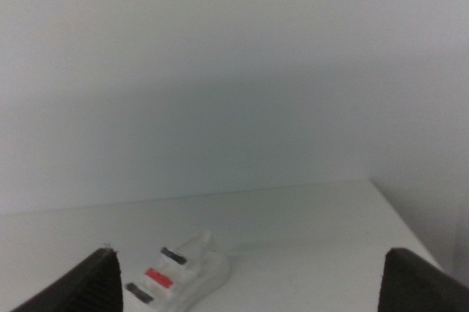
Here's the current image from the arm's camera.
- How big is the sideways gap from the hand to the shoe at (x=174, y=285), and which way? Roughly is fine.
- The arm's lateral step to align the jaws with the shoe at (x=174, y=285) is 6 centimeters to the left.
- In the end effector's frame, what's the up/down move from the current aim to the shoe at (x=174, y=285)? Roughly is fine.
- The TCP, moving up or down in the tool frame to center on the shoe at (x=174, y=285), needs to go 18 centimeters down.
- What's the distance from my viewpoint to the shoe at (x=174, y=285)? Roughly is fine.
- The distance between the camera and the shoe at (x=174, y=285) comes out to 41 centimeters.
